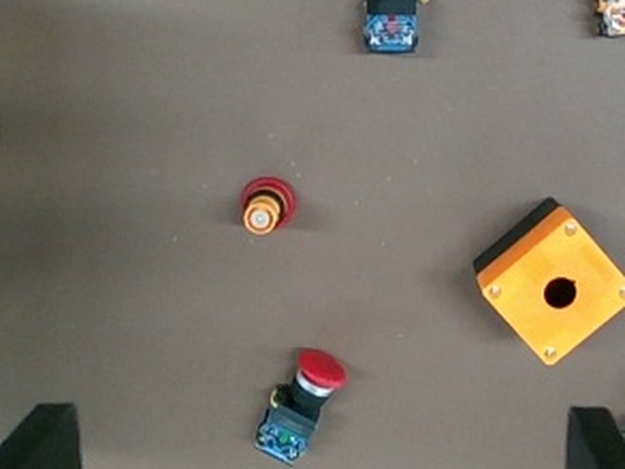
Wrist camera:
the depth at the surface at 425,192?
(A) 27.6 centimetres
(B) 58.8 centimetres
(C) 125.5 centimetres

(B)

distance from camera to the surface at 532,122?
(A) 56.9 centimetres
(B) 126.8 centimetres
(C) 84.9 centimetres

(A)

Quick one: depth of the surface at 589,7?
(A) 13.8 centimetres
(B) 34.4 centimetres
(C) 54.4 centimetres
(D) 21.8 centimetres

(C)

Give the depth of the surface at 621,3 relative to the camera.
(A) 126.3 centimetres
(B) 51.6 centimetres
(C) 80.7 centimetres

(B)

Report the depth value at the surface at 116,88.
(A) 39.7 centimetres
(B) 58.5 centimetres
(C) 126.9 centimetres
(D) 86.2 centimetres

(B)

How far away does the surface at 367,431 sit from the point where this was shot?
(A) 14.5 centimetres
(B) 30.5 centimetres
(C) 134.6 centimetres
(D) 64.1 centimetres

(D)

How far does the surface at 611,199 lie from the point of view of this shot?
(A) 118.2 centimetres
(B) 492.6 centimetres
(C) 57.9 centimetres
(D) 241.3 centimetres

(C)

